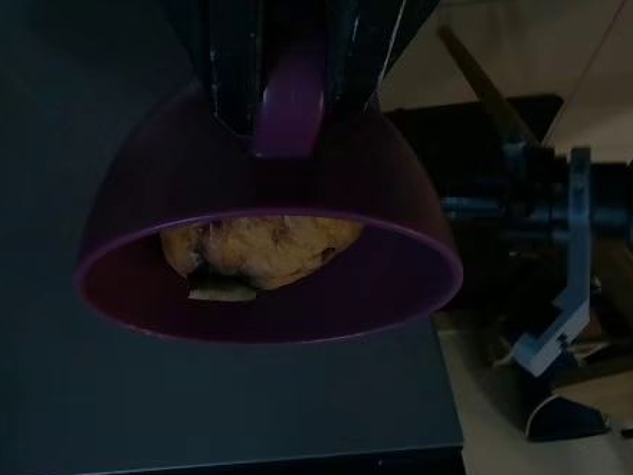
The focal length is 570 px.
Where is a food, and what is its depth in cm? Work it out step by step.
Position in the image: (230, 258)
Edges: (174, 268), (349, 243)
Size in the image = sqrt((349 - 174)**2 + (268 - 243)**2) = 177 px
True size ~ 5.9 cm
Depth = focal length * true size / size in the image = 570 * 5.9 / 177 = 19.0 cm
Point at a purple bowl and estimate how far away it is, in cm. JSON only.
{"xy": [180, 172], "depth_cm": 9.6}
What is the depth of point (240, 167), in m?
0.097
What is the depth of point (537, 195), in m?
0.381
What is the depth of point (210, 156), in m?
0.095
